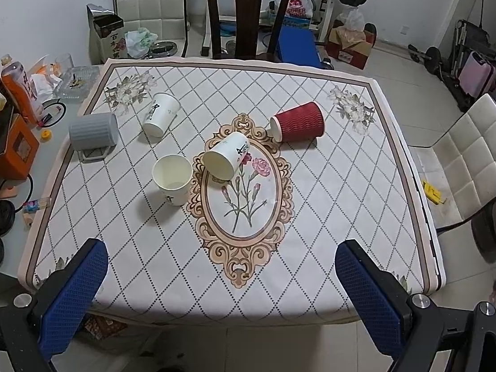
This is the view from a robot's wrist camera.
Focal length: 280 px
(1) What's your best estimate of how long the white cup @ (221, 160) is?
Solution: 10.3 cm
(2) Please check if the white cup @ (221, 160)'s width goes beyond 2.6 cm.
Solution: yes
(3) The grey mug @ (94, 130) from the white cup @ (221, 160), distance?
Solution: 28.4 cm
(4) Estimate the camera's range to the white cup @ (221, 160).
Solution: 53.0 cm
